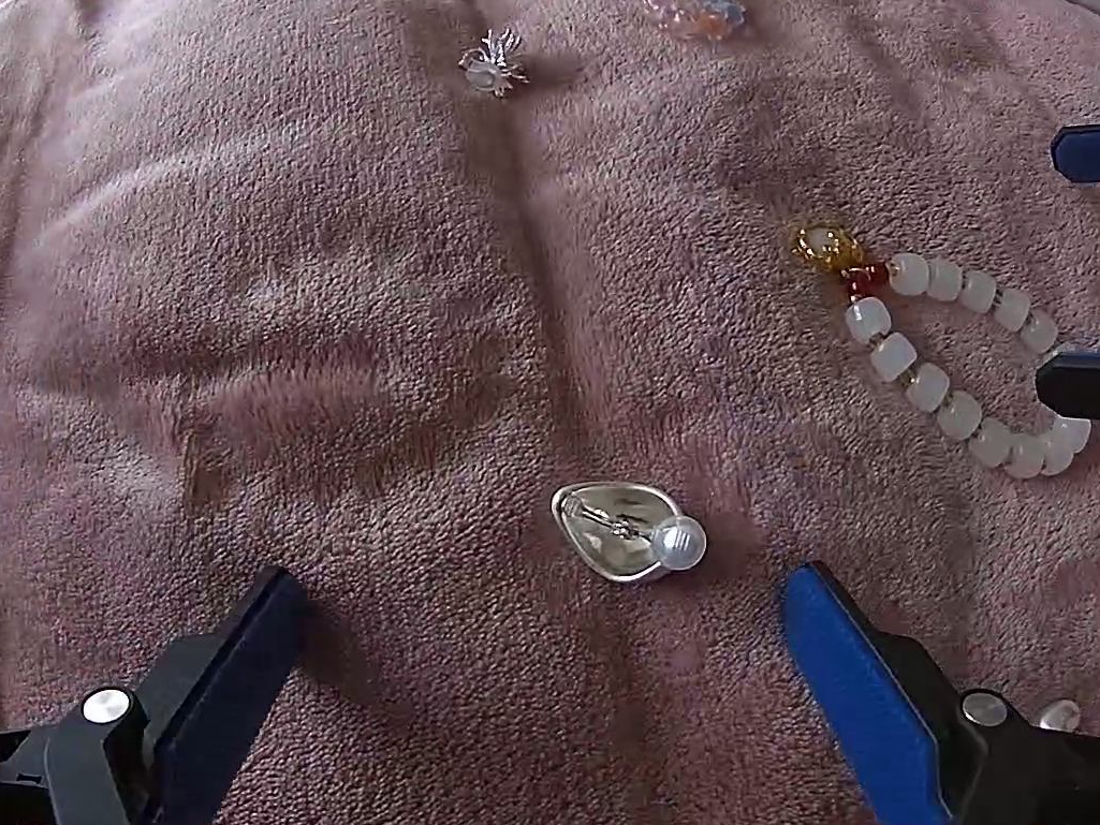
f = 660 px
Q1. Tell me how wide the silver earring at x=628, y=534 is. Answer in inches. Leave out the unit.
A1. 0.7

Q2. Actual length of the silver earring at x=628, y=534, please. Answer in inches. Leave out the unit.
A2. 1.0

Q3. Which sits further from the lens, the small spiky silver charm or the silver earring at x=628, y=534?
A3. small spiky silver charm

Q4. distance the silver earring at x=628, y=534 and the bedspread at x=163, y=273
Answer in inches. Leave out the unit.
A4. 5.0

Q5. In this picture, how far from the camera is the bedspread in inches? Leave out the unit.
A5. 5.8

